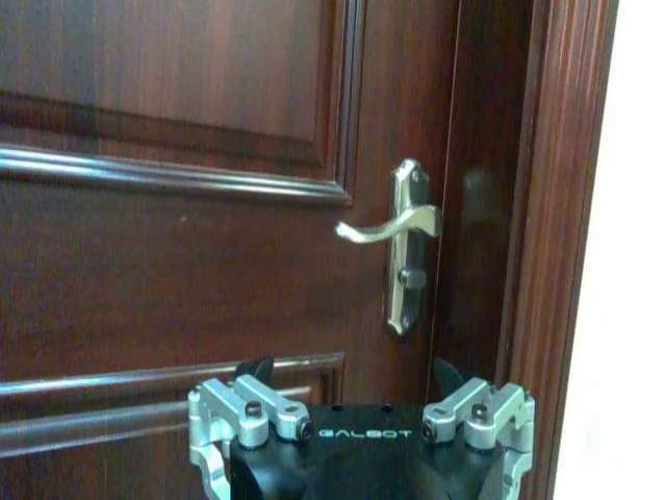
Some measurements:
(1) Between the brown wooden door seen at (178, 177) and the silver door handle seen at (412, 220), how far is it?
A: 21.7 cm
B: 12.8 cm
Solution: A
